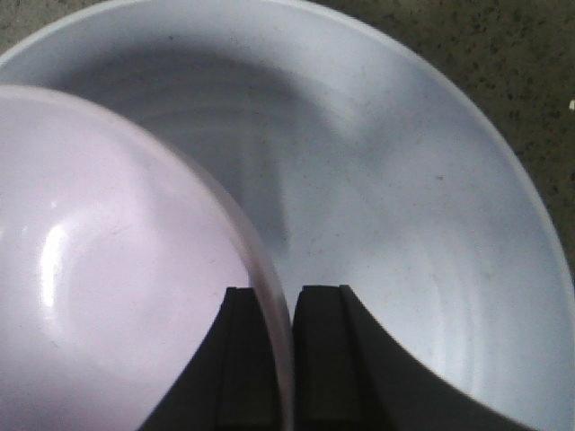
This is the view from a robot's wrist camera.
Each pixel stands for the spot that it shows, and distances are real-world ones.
**Question:** What is the Euclidean distance between the spot at pixel (85, 344) and the spot at pixel (234, 180)?
**Answer:** 0.077 m.

**Question:** What is the Euclidean distance between the spot at pixel (217, 347) and the spot at pixel (98, 339)?
**Answer:** 0.087 m.

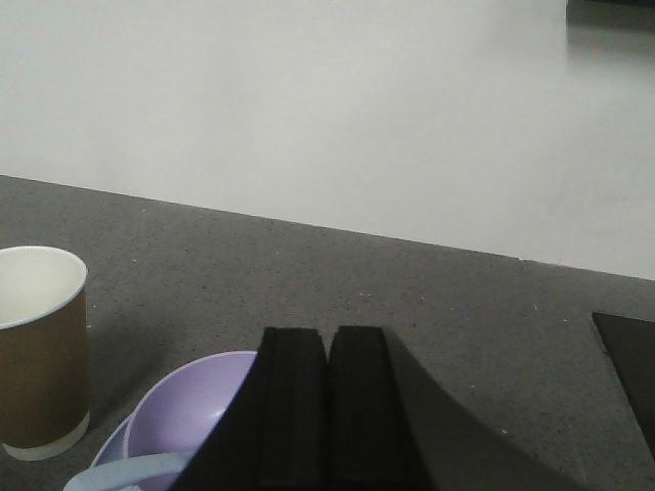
**Question:** What is the Euclidean distance between the spot at pixel (397, 108) and the spot at pixel (94, 363)?
**Answer:** 0.419 m.

**Question:** What is the Euclidean distance between the spot at pixel (569, 129) and the spot at pixel (533, 439)?
**Answer:** 0.347 m.

